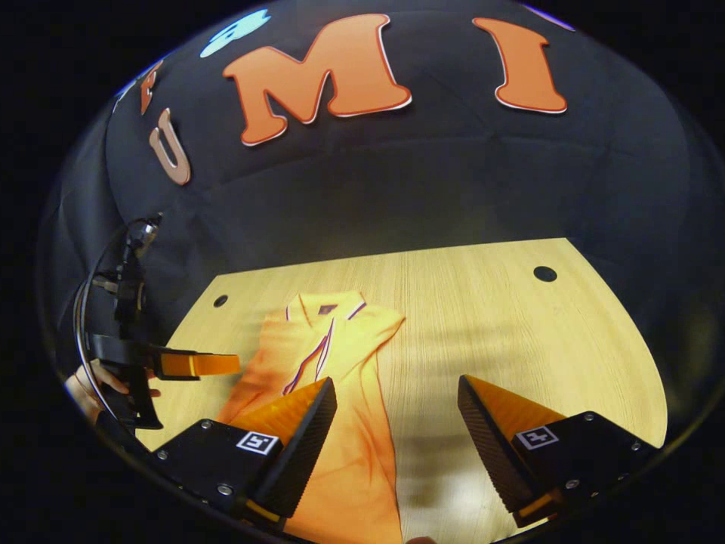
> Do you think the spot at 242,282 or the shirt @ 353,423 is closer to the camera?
The shirt @ 353,423
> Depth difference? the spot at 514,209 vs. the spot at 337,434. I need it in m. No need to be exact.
0.20 m
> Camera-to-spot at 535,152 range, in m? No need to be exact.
0.34 m
